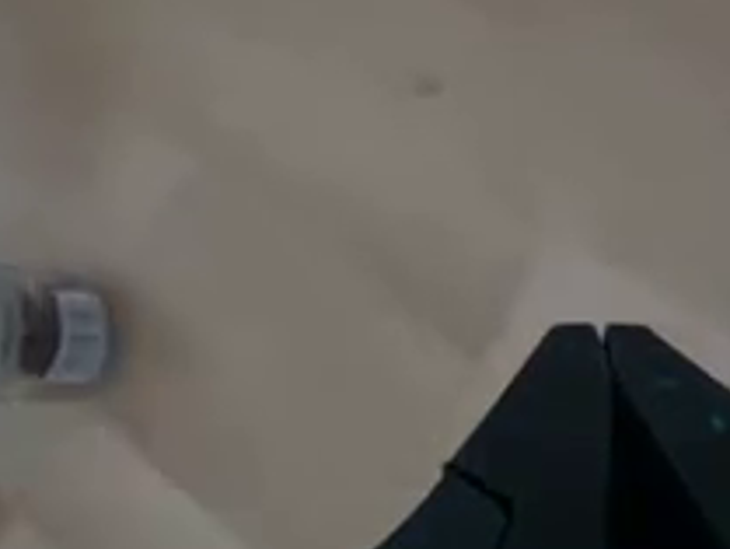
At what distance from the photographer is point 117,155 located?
0.384 m

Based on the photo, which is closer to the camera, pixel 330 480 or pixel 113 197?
pixel 330 480

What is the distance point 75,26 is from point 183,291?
0.105 metres

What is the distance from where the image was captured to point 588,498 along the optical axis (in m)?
0.070

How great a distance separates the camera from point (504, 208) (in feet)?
1.048

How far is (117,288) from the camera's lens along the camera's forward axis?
1.242 ft

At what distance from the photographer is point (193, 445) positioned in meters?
0.360

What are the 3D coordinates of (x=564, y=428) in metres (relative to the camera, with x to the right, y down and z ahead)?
(0.014, 0.011, 0.080)

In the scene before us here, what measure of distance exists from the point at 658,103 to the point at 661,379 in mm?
227

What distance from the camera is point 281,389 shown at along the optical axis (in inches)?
13.68

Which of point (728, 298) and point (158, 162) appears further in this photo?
point (158, 162)

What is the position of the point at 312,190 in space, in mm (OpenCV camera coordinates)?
(-15, -26, 348)

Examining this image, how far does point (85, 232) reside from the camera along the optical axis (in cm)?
38.7

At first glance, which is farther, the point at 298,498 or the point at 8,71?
the point at 8,71

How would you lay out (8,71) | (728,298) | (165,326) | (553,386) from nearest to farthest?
(553,386)
(728,298)
(165,326)
(8,71)

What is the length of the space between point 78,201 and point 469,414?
155mm

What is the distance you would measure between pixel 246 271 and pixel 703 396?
279 mm

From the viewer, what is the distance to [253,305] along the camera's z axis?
354 mm

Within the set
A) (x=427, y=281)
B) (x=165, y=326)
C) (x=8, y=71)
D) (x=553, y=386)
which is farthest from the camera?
(x=8, y=71)

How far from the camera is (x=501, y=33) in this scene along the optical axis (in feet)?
1.064

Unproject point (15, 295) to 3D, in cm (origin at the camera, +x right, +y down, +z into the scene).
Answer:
(-9.9, 0.5, 34.0)

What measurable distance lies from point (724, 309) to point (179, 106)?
18.6cm

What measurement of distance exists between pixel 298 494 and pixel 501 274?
89 mm
